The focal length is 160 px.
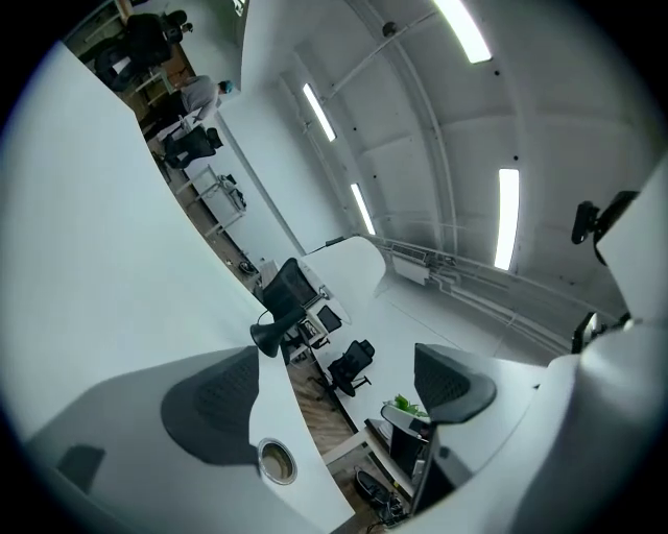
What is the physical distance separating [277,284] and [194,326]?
1268mm

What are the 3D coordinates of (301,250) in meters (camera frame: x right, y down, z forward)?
(-0.994, -0.537, 4.468)

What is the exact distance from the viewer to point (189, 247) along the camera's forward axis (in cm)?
29.6

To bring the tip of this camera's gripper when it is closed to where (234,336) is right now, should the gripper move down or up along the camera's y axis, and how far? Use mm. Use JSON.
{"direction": "down", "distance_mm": 80}

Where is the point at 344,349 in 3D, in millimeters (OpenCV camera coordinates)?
(192, 1664, 3048)

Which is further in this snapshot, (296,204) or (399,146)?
(296,204)

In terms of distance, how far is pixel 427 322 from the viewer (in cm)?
272.0

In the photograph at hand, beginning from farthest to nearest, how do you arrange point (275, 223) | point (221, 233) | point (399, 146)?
point (275, 223) → point (221, 233) → point (399, 146)

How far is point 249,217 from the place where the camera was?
3.581 meters

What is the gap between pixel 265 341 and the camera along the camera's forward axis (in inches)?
13.37

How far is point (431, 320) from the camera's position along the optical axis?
8.881 ft

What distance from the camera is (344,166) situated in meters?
3.560

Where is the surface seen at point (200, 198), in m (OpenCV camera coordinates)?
(-3.144, -1.658, 2.845)

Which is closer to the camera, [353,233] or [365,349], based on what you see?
[365,349]

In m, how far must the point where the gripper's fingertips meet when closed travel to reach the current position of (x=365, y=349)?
2.840

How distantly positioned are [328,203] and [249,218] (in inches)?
85.38

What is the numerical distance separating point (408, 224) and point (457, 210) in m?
1.191

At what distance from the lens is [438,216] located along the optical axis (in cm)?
243.0

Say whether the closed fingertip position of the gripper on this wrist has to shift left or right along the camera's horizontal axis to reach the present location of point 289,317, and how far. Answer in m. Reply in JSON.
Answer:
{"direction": "left", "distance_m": 0.124}

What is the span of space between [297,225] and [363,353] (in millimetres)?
3465

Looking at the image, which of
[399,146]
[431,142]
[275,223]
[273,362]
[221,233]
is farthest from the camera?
[275,223]

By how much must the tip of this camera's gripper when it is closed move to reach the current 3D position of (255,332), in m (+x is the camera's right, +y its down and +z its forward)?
(-0.203, 0.099, 0.234)

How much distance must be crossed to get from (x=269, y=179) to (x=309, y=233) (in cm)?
176.0

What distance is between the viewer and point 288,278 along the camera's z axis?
1.466 meters

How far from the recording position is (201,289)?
0.859 feet

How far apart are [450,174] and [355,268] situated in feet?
8.819

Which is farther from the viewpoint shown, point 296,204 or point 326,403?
point 296,204
